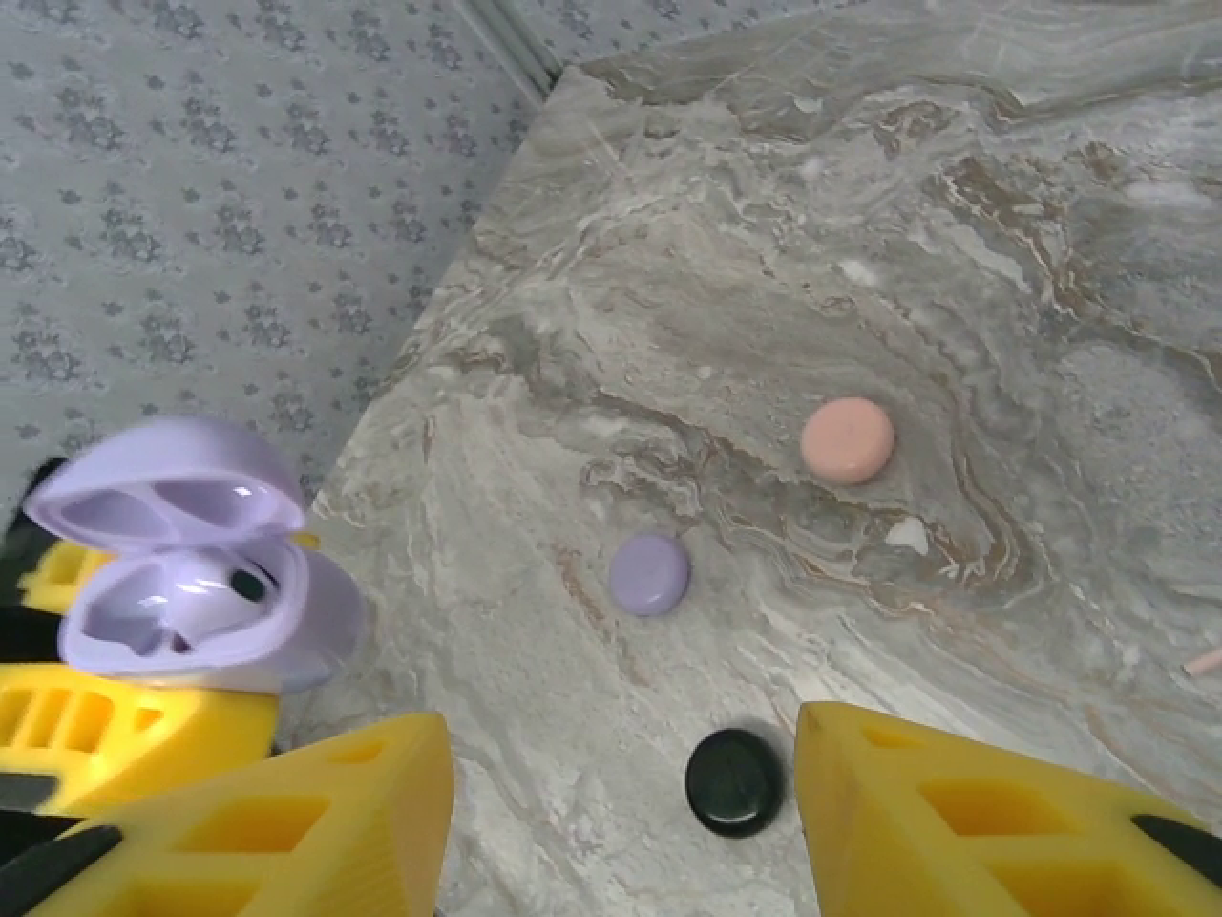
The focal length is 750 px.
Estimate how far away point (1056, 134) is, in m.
0.430
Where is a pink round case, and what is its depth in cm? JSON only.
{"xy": [846, 438], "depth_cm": 39.6}
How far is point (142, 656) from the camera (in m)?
0.122
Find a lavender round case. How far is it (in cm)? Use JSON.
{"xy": [648, 572], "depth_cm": 42.9}
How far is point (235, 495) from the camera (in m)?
0.117
